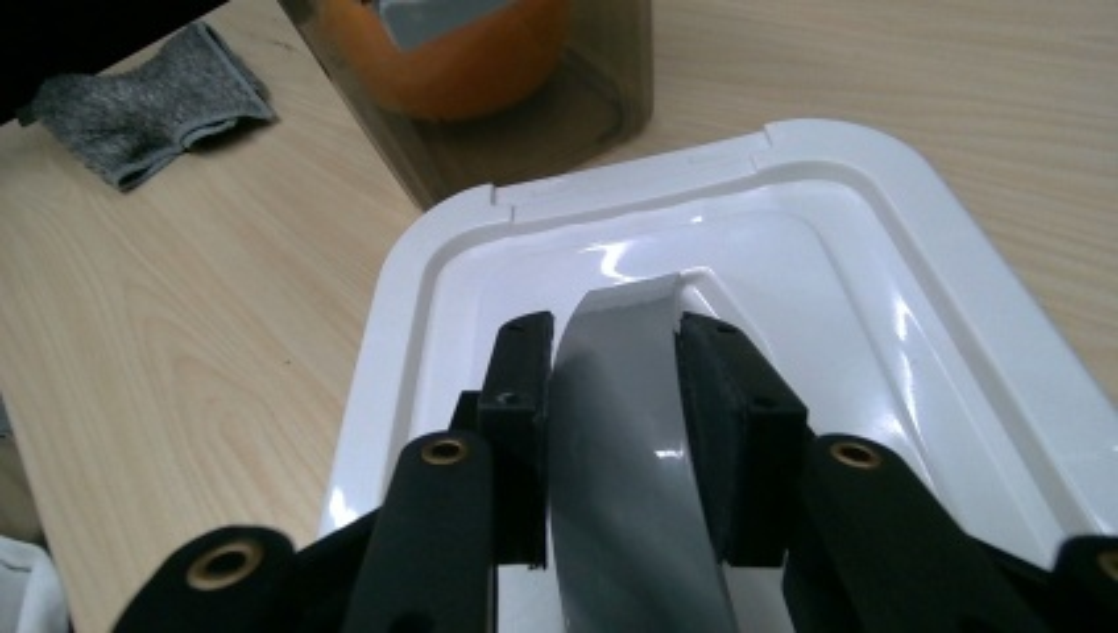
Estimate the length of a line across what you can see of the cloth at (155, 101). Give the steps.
Physical size ~ 12.6 cm
Edges: (66, 145), (242, 60)
Size in the image = sqrt((242 - 66)**2 + (145 - 60)**2) = 195 px
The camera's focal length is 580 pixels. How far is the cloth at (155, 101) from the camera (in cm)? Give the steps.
Distance from the camera = focal length * physical size / size in the image = 580 * 12.6 / 195 = 37.5 cm
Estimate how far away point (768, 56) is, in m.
0.296
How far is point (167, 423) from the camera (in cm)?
23.2
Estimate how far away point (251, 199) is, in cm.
32.7
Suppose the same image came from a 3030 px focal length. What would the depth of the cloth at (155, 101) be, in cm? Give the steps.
Distance from the camera = focal length * physical size / size in the image = 3030 * 12.6 / 195 = 195.8 cm
